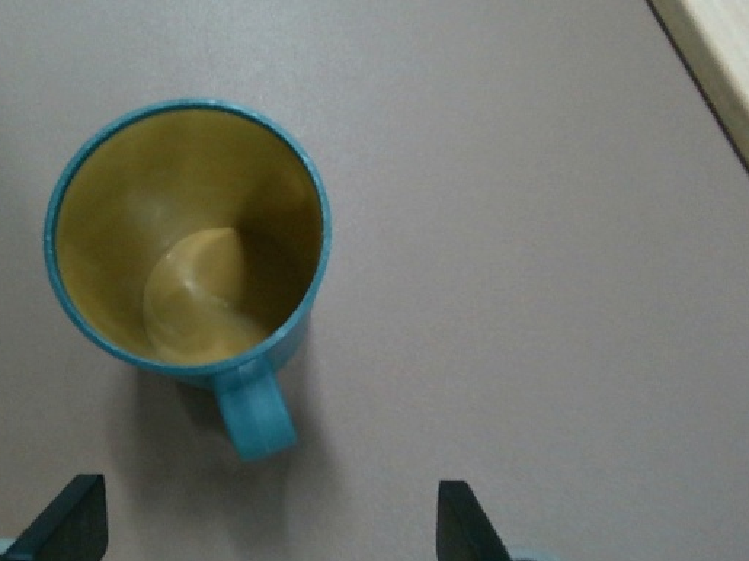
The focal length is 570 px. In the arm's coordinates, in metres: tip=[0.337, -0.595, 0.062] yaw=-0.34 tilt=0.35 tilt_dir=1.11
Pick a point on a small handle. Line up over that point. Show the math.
Small handle: at (253, 410)
Where the gripper would land: (277, 492)
Gap right in the picture ≈ -0.006 m
Gap up in the picture ≈ 0.028 m
Picture right, in the arm's axes = (cos(yaw), sin(yaw)) = (cos(-0.34), sin(-0.34)) = (0.943, -0.333)
Picture up, in the arm's axes = (-sin(yaw), cos(yaw)) = (0.333, 0.943)
Move = gap right × picture right + gap up × picture up = -0.006 × (0.943, -0.333) + 0.028 × (0.333, 0.943) = (0.004, 0.028) m
Goal = tip + move = (0.337, -0.595) + (0.004, 0.028) = (0.341, -0.567) m
Distance to move = √(0.004² + 0.028²) = 0.028 m
Lined up to begin with (within 0.02 m)? 0.028 ≥ 0.02, so no
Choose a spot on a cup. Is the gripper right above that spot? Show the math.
Cup: at (189, 214)
Where the gripper would land: (277, 492)
Gap right in the picture ≈ -0.036 m
Gap up in the picture ≈ 0.113 m
Picture right, in the arm's axes = (cos(yaw), sin(yaw)) = (cos(-0.34), sin(-0.34)) = (0.943, -0.333)
Picture up, in the arm's axes = (-sin(yaw), cos(yaw)) = (0.333, 0.943)
Move = gap right × picture right + gap up × picture up = -0.036 × (0.943, -0.333) + 0.113 × (0.333, 0.943) = (0.004, 0.119) m
Goal = tip + move = (0.337, -0.595) + (0.004, 0.119) = (0.341, -0.476) m
Distance to move = √(0.004² + 0.119²) = 0.119 m
Lined up (within 0.02 m)? 0.119 ≥ 0.02, so no
